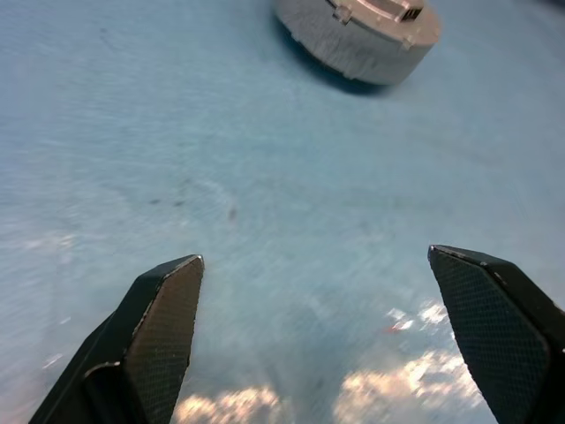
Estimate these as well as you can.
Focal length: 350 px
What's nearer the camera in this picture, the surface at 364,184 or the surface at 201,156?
the surface at 201,156

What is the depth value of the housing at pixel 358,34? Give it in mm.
approximately 184 millimetres

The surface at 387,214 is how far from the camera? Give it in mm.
approximately 166 millimetres

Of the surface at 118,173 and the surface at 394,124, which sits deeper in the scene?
the surface at 394,124

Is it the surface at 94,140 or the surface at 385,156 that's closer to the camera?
the surface at 94,140

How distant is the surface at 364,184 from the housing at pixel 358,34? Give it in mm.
approximately 82 millimetres

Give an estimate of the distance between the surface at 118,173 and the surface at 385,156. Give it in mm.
approximately 130 millimetres

